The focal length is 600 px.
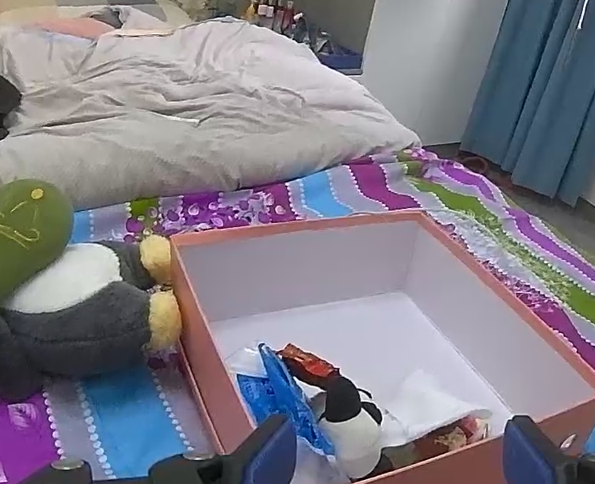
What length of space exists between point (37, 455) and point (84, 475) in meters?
0.47

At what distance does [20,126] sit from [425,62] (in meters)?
1.76

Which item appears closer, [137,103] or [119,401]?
[119,401]

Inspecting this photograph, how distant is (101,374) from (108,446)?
6.8 centimetres

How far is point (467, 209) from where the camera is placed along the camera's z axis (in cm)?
99.4

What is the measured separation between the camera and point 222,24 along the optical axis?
147.0cm

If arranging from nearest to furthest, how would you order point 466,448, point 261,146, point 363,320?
point 466,448
point 363,320
point 261,146

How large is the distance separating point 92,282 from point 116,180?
286mm

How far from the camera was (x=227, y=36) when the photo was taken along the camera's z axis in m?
1.44

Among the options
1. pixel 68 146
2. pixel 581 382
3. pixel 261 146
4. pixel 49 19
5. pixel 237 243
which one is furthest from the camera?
pixel 49 19

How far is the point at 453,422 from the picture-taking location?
47.6cm

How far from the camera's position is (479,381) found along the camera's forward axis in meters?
0.63

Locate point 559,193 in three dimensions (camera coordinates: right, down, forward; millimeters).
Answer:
(1123, -226, 2415)

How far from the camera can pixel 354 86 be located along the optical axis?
1.40 m

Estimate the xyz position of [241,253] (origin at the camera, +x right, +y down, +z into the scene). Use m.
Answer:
(-0.060, 0.011, 0.645)

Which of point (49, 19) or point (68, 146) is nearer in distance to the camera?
point (68, 146)

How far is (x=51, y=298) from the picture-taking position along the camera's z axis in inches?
20.73

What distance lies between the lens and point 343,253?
69.8 centimetres

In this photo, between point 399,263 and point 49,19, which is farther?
point 49,19

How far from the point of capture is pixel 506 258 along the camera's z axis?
873mm

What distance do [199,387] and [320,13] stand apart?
2.01 meters

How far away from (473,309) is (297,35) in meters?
1.69

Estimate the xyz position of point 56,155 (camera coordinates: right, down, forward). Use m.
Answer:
(-0.335, -0.121, 0.775)
